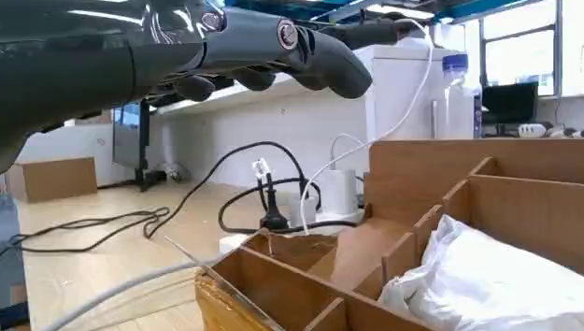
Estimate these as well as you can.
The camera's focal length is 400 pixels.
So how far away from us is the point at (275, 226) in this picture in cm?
48.4 cm or so.
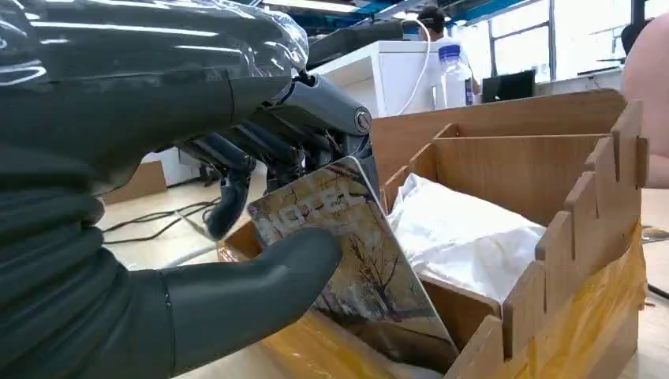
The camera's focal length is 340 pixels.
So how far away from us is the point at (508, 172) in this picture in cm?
18.1 cm or so.
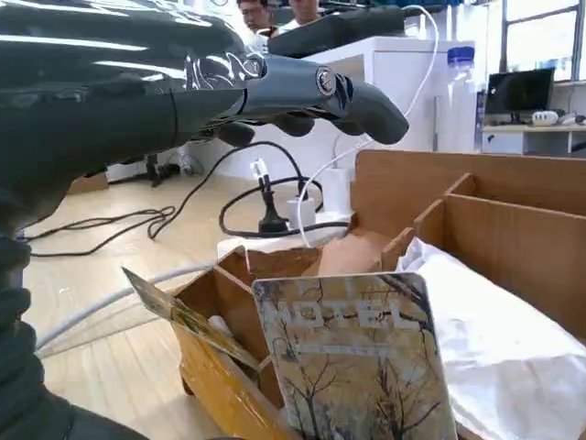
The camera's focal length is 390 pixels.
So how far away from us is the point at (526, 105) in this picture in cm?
203.2 cm or so.
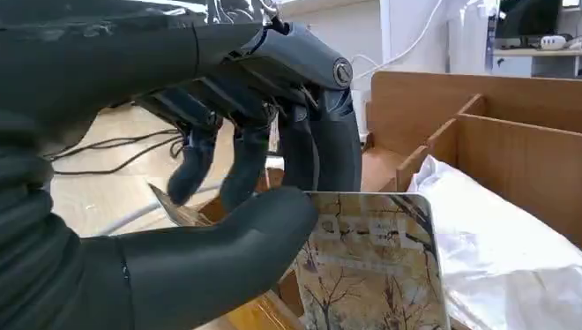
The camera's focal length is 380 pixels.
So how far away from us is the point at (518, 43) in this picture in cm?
201.4 cm or so.
